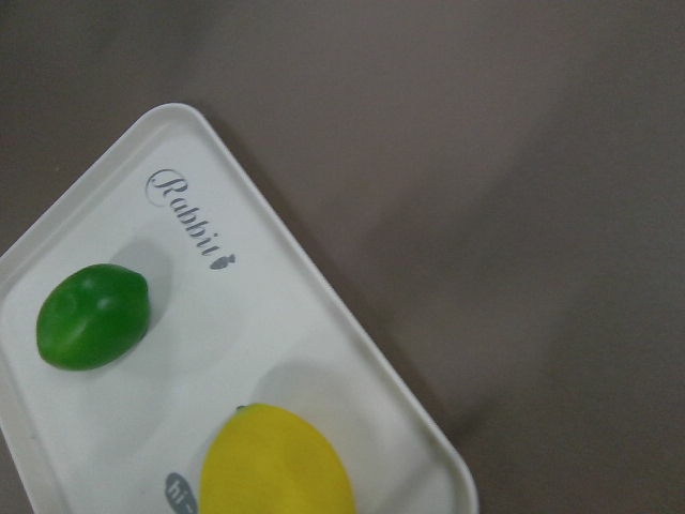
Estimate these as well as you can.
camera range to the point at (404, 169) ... 269 mm
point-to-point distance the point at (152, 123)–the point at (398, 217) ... 175 mm
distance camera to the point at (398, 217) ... 265 mm
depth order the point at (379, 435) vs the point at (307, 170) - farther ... the point at (307, 170)
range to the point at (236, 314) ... 284 mm
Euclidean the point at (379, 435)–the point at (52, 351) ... 179 mm
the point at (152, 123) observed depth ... 320 mm
